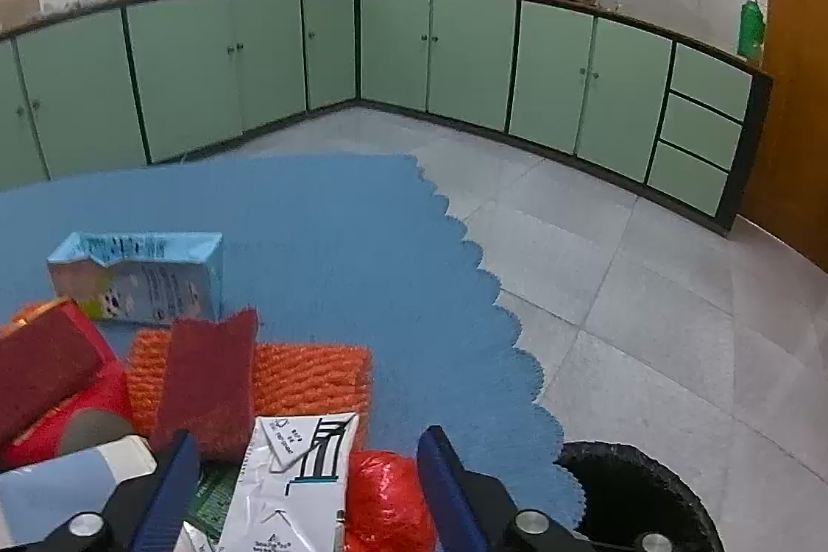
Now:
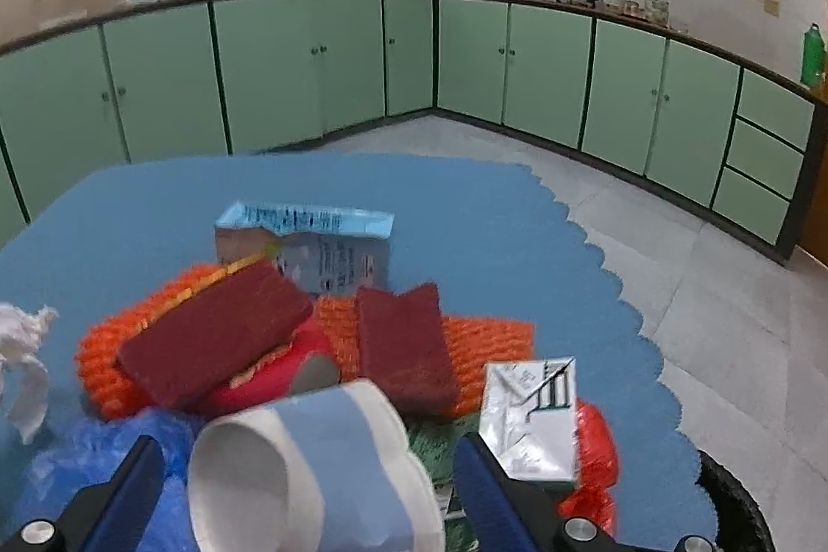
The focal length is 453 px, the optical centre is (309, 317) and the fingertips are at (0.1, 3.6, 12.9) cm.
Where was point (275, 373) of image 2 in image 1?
[52, 430]
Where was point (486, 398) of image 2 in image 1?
[246, 460]
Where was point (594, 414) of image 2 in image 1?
[405, 469]
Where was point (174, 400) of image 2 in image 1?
out of view
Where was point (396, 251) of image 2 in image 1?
[225, 273]
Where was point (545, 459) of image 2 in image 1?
[296, 543]
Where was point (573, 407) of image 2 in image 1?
[342, 477]
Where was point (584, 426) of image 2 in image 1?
[387, 487]
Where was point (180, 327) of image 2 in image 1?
out of view
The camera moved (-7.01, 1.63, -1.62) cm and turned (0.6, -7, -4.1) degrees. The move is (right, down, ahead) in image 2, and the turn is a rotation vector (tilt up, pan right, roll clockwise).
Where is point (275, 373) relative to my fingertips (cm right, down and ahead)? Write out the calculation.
Match in image 1: (52, 430)
Lens distortion: too large to triangulate
Depth by eye ≈ 17.5 cm
Right of the camera = (x − centre x) × depth ÷ focal length = (275 − 309) × 17.5 ÷ 453 = -1.3 cm
Down from the camera = (y − centre y) × depth ÷ focal length = (373 − 317) × 17.5 ÷ 453 = 2.2 cm
From the fingertips = (right, down, depth) − fingertips = (-1.3, 2.2, 17.5) − (0.1, 3.6, 12.9) = (-1.4, -1.4, 4.6) cm
Would closing now pinch that exact spot? no
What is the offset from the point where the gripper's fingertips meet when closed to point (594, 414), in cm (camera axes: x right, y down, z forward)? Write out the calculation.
Match in image 1: (405, 469)
Lens distortion: too large to triangulate
Depth by eye ≈ 15.5 cm
Right of the camera ≈ 11.6 cm
Down from the camera ≈ 3.9 cm
From the fingertips = (right, down, depth) − fingertips = (11.6, 3.9, 15.5) − (0.1, 3.6, 12.9) = (11.5, 0.3, 2.6) cm
Would closing now pinch that exact spot? no
